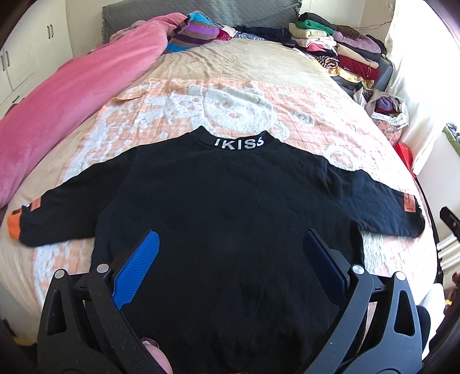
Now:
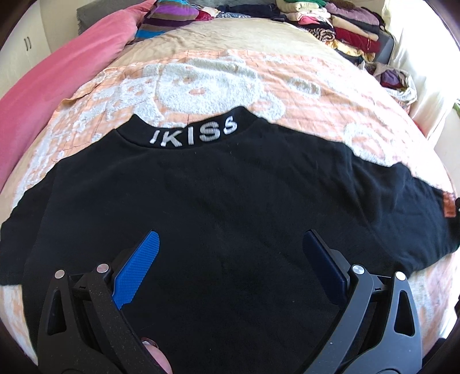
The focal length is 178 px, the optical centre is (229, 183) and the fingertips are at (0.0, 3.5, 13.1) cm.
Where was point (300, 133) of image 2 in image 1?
[297, 149]
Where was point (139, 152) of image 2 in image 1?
[208, 149]
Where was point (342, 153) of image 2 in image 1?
[320, 161]
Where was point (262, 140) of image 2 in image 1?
[277, 151]
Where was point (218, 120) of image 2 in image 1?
[254, 138]
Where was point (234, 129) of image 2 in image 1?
[262, 144]
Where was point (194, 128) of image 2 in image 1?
[241, 141]
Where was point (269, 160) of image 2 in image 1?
[280, 161]
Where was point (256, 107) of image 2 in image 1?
[272, 131]
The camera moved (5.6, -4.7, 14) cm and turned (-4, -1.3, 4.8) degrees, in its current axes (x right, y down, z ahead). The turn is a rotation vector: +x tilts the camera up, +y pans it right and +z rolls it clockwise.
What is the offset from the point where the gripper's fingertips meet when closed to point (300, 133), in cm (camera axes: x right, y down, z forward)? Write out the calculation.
In image 1: (297, 149)
Lens distortion: small
Without the rotation = (297, 149) rotated by (4, 1.3, -4.8) degrees = (299, 130)
Disparity in y = 130 − 133 = -3 px, too small to triangulate
Depth ≈ 18.0 cm
Right of the camera ≈ 7.8 cm
Down from the camera ≈ -5.5 cm
Offset = (right, down, depth) − fingertips = (7.8, -5.5, 18.0) − (0.0, 3.5, 13.1) = (7.8, -9.0, 4.9) cm
Would the fingertips close on that exact spot? no
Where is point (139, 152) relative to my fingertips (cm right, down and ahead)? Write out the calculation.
In image 1: (208, 149)
Lens distortion: too large to triangulate
Depth ≈ 16.3 cm
Right of the camera ≈ -9.3 cm
Down from the camera ≈ -3.3 cm
Offset = (right, down, depth) − fingertips = (-9.3, -3.3, 16.3) − (0.0, 3.5, 13.1) = (-9.3, -6.8, 3.2) cm
Would the fingertips close on that exact spot? no
